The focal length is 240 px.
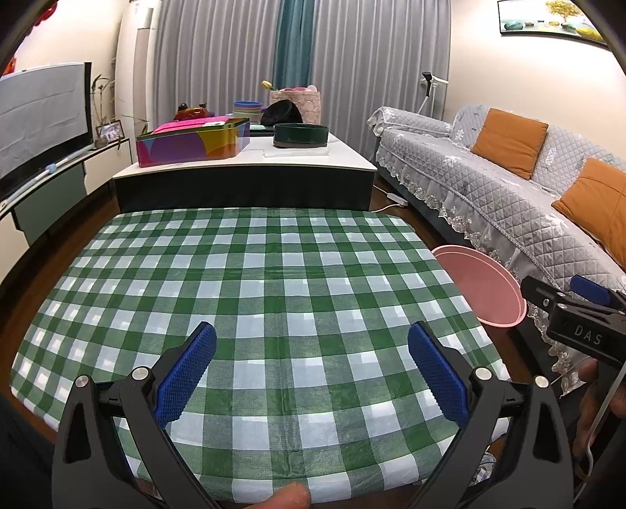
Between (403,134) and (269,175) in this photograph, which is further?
(403,134)

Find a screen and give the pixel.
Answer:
(43, 114)

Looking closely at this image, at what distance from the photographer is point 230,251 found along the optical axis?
0.360 metres

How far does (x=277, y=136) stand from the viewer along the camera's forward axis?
0.541 m

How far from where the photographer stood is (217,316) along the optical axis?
0.258m

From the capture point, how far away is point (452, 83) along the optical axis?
1639 millimetres

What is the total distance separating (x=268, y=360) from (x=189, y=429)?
0.346ft

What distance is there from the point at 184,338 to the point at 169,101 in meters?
2.412

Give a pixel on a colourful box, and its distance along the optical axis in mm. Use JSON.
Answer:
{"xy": [192, 143], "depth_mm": 411}

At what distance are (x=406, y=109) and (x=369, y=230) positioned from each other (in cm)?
222.4

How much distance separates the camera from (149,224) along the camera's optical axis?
0.413 m

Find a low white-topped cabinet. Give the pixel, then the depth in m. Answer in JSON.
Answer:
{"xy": [250, 165], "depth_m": 0.424}

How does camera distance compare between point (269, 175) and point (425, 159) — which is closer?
point (269, 175)

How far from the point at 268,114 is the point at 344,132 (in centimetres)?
154.5

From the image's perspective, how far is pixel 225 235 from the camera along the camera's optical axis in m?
0.398

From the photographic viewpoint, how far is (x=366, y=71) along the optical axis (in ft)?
5.644

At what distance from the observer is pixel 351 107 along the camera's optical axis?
193.5 cm

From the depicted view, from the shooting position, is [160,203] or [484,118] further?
[484,118]

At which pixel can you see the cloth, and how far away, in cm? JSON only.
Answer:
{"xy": [254, 282], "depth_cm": 31.0}

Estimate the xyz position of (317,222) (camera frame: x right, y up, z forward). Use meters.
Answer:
(0.008, 0.063, 0.459)

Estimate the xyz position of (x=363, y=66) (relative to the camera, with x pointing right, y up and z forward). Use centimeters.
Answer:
(46.5, 174.8, 169.1)
